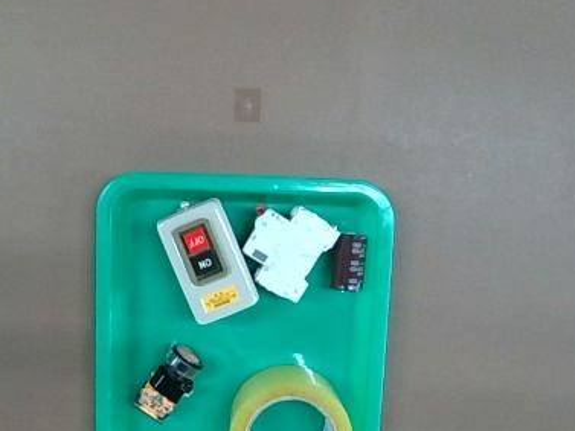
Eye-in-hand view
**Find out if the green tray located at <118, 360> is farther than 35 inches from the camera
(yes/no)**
No.

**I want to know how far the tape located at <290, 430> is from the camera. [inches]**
22.1 inches.

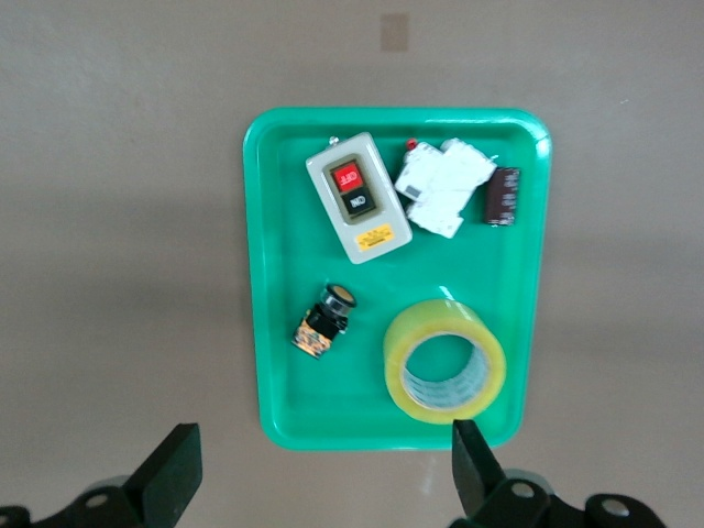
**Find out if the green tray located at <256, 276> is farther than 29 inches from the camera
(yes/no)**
No.

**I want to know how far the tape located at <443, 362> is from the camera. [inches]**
17.5 inches.

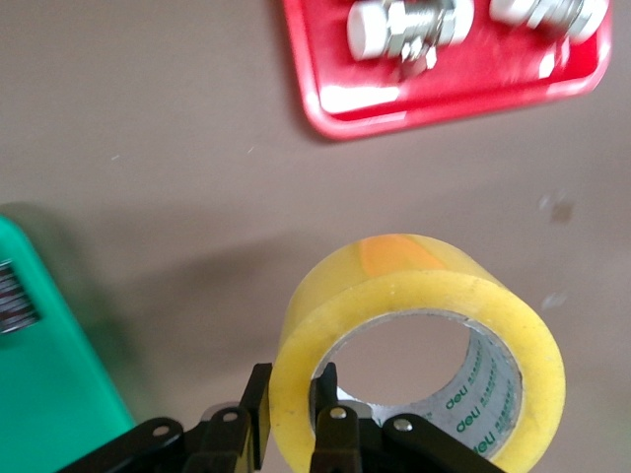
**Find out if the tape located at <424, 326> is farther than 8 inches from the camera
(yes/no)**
Yes.

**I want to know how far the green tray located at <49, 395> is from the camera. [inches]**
13.1 inches.

